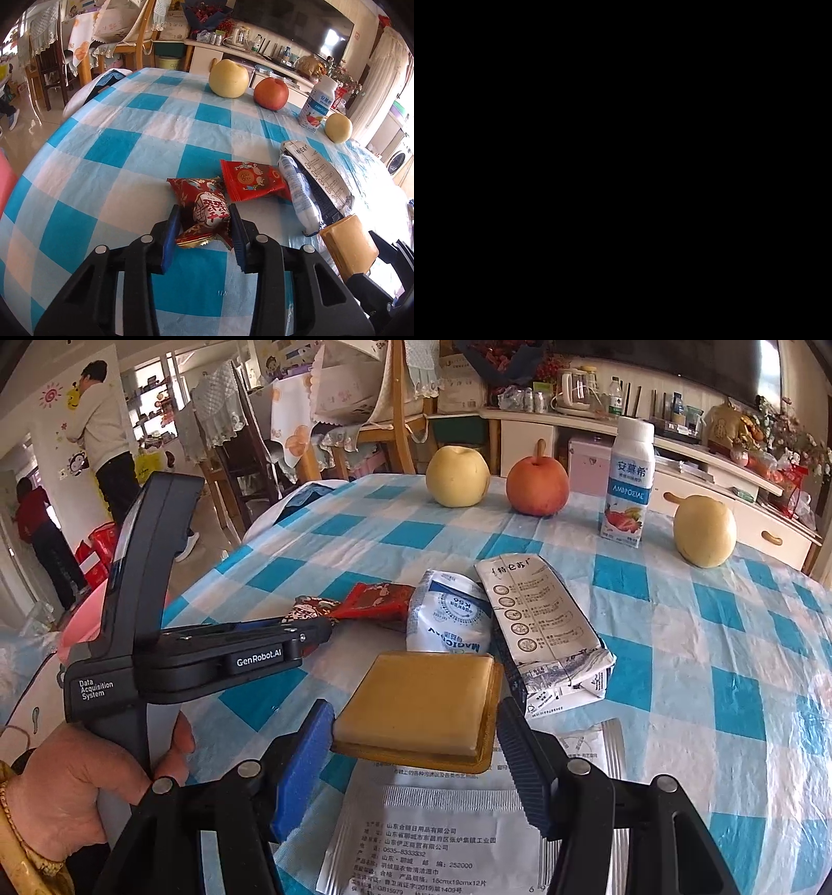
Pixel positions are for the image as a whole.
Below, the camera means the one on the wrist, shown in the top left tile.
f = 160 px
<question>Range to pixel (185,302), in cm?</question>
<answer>8.4 centimeters</answer>
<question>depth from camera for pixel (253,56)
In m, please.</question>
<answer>1.029 meters</answer>
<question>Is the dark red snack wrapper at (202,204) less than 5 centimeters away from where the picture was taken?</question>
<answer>No</answer>
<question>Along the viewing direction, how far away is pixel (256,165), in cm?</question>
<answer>15.6 centimeters</answer>
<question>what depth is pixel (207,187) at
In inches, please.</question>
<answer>5.1 inches</answer>
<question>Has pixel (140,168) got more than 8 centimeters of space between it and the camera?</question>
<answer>Yes</answer>
